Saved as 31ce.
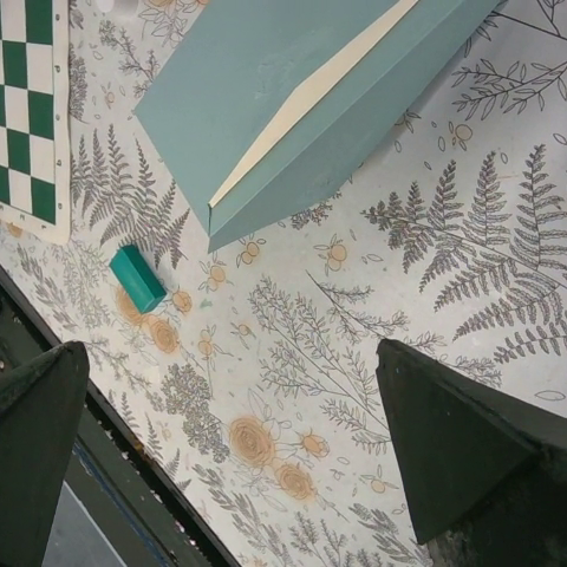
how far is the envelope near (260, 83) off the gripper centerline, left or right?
Right: 1.6 centimeters
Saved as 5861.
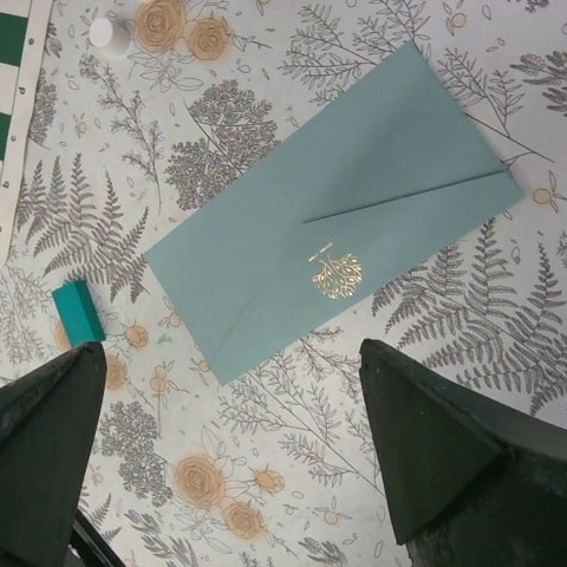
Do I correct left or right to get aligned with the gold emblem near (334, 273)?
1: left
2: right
2
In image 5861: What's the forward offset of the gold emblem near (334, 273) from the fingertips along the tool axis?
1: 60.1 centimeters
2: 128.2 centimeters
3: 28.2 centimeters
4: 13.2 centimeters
4
